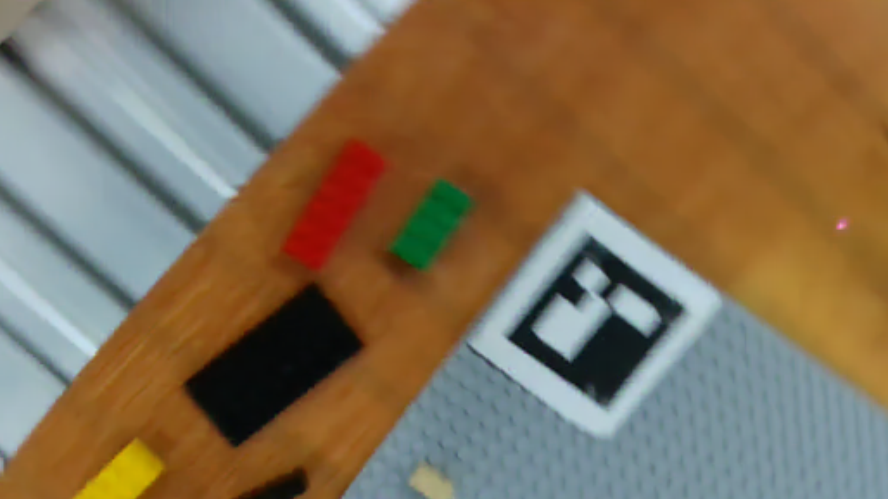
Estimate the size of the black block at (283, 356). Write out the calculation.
Real size ~ 6.3 cm
Endpoints: (209, 416), (337, 314)
Apparent size = sqrt((337 - 209)**2 + (416 - 314)**2) = 164 px
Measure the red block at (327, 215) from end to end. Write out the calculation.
Real size ~ 4.7 cm
Endpoints: (300, 260), (369, 149)
Apparent size = sqrt((369 - 300)**2 + (260 - 149)**2) = 131 px
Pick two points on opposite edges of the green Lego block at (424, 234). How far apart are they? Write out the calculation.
Real size ~ 3.1 cm
Endpoints: (406, 260), (457, 190)
Apparent size = sqrt((457 - 406)**2 + (260 - 190)**2) = 87 px
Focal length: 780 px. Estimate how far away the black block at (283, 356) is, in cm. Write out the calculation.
Distance from the camera = focal length * real size / apparent size = 780 * 6.3 / 164 = 30.0 cm
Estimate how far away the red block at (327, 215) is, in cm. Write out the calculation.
Distance from the camera = focal length * real size / apparent size = 780 * 4.7 / 131 = 28.0 cm
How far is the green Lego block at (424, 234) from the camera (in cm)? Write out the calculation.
Distance from the camera = focal length * real size / apparent size = 780 * 3.1 / 87 = 27.8 cm
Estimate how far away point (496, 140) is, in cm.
28.9
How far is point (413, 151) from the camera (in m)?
0.290
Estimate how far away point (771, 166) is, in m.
0.291
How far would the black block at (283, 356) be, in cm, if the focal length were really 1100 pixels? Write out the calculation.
Distance from the camera = focal length * real size / apparent size = 1100 * 6.3 / 164 = 42.3 cm
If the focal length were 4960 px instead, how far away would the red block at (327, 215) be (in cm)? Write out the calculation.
Distance from the camera = focal length * real size / apparent size = 4960 * 4.7 / 131 = 178.0 cm
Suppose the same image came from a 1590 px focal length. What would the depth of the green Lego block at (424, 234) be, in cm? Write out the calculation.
Distance from the camera = focal length * real size / apparent size = 1590 * 3.1 / 87 = 56.7 cm
